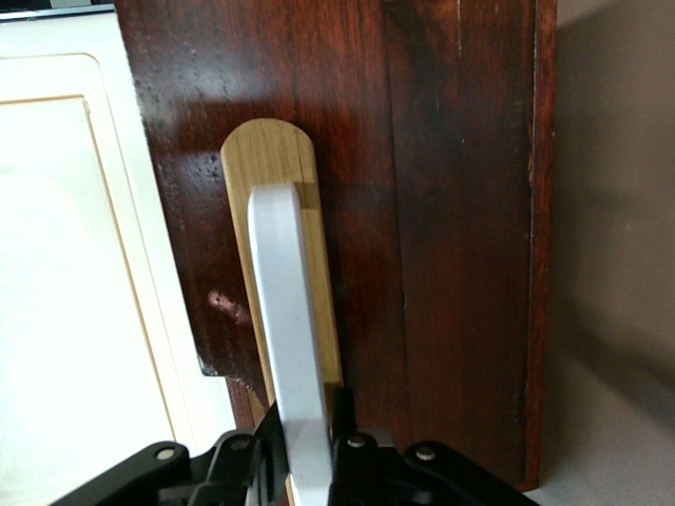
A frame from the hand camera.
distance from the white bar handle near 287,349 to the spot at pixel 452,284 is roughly 77 millimeters
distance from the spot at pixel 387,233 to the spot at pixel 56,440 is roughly 261 millimeters
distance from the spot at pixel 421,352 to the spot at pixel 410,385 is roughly 16 millimeters
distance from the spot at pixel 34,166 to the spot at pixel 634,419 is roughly 330 millimeters
